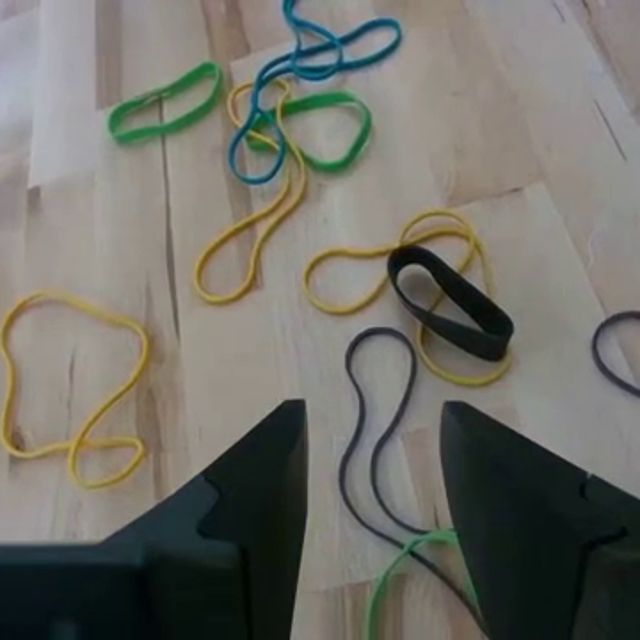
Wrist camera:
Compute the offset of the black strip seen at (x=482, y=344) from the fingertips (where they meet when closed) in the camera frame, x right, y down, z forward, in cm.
(4.8, -1.2, 10.2)
